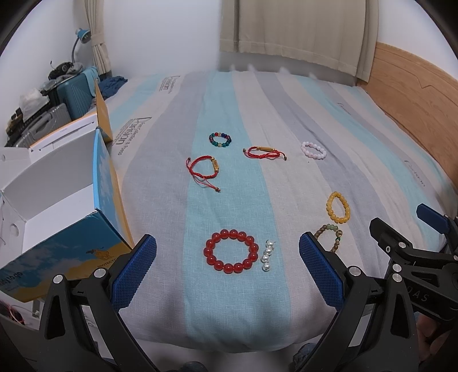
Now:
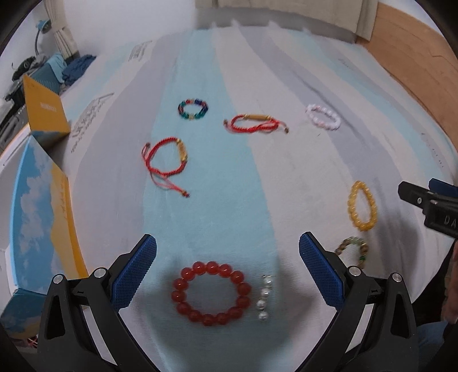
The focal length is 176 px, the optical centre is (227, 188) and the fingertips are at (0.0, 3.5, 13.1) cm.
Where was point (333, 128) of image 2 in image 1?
[319, 158]
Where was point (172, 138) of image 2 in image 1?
[208, 156]
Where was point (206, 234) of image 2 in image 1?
[230, 214]
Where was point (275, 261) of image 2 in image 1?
[275, 232]
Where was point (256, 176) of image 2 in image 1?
[264, 184]
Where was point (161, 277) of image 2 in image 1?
[197, 239]
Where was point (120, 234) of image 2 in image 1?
[169, 209]
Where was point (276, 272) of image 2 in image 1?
[276, 239]
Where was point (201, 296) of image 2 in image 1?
[224, 252]
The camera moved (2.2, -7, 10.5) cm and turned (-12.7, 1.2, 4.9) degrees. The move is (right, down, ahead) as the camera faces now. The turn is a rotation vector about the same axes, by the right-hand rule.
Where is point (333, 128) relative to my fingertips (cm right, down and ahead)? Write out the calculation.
In image 1: (319, 158)
Lens distortion: too large to triangulate
Depth ≈ 25.8 cm
Right of the camera ≈ 18.6 cm
Down from the camera ≈ -10.6 cm
From the fingertips = (right, down, depth) − fingertips = (18.6, -10.6, 25.8) − (0.0, 3.5, 13.1) = (18.6, -14.1, 12.7) cm
Would the fingertips close on that exact spot? no
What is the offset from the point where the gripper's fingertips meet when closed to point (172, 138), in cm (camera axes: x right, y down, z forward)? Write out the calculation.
In image 1: (208, 156)
Lens distortion: too large to triangulate
Depth ≈ 23.6 cm
Right of the camera ≈ -8.0 cm
Down from the camera ≈ -7.1 cm
From the fingertips = (right, down, depth) − fingertips = (-8.0, -7.1, 23.6) − (0.0, 3.5, 13.1) = (-8.0, -10.6, 10.5) cm
Would the fingertips close on that exact spot? no
